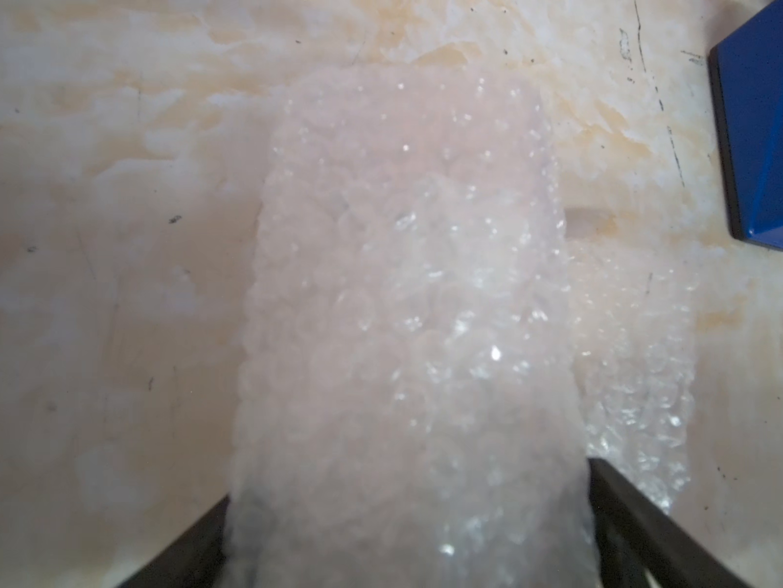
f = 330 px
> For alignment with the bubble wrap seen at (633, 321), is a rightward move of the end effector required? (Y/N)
Y
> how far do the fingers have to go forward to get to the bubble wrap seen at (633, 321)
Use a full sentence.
The fingertips would draw level with the bubble wrap seen at (633, 321) after a forward move of 91 mm.
